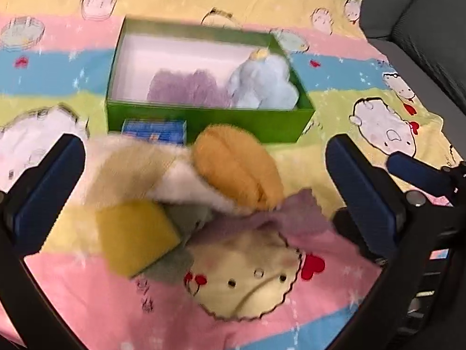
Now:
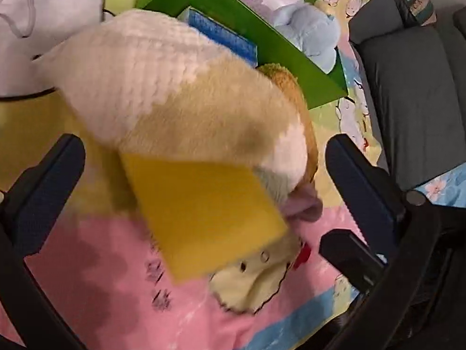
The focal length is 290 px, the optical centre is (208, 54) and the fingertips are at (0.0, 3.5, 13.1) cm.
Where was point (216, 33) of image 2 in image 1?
[145, 128]
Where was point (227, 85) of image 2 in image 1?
[122, 159]
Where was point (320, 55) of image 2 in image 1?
[272, 94]
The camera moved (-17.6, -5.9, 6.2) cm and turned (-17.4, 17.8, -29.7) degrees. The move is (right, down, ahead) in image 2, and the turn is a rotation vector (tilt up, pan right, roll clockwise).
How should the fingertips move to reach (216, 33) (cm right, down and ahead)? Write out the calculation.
In image 1: (145, 128)
Lens distortion: small
With the camera's turn undone = (145, 128) rotated by (17.4, -17.8, 29.7) degrees = (35, -26)
Parallax in x = 35 - 216 = -181 px
Pixels from centre = 35 - 208 = -173 px
Depth = (focal length * move right - pixels from centre * move ahead) / parallax = (290 * (-17.6) - (-173) * 6.2) / (-181) = (-5104 - (-1072.6)) / (-181) = -4031.4 / (-181) = 22.3 cm
Right of the camera = (x - centre x) * depth / focal length = (216 - 208) * 22.3 / 290 = 0.6 cm
Down from the camera = (y - centre y) * depth / focal length = (33 - 54) * 22.3 / 290 = -1.6 cm
From the fingertips = (right, down, depth) - fingertips = (0.6, -1.6, 22.3) - (0.0, 3.5, 13.1) = (0.6, -5.1, 9.2) cm
Is that point where the fingertips would close? no
